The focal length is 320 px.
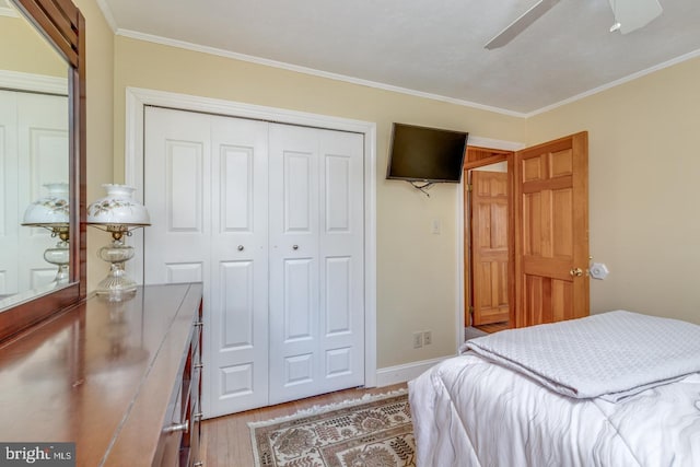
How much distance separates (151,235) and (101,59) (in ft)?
3.08

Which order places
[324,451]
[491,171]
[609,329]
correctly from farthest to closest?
[491,171] → [324,451] → [609,329]

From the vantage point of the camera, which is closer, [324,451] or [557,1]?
[557,1]

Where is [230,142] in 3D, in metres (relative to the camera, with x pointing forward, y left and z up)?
(2.06, 0.78, 0.59)

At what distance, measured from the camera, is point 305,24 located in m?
1.72

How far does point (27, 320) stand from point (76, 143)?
2.32 ft

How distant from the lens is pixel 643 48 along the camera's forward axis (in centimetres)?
194

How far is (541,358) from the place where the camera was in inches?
45.3

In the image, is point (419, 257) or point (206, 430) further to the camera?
point (419, 257)

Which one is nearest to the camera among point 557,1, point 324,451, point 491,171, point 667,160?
point 557,1

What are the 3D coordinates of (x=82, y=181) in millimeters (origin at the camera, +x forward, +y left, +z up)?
(1247, 1052, 207)

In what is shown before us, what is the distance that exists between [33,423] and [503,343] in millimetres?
1406

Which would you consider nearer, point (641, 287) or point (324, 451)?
point (324, 451)

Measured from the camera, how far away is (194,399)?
1.15m

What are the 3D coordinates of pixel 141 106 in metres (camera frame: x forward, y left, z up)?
(1.84, 1.21, 0.74)

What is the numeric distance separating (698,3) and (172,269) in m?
3.13

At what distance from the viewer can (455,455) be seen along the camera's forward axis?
3.84ft

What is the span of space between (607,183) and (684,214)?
506 millimetres

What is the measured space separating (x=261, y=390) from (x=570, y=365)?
1.84m

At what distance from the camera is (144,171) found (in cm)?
187

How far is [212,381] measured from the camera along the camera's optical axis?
203 centimetres

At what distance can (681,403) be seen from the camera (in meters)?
0.93

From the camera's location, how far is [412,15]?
1646mm
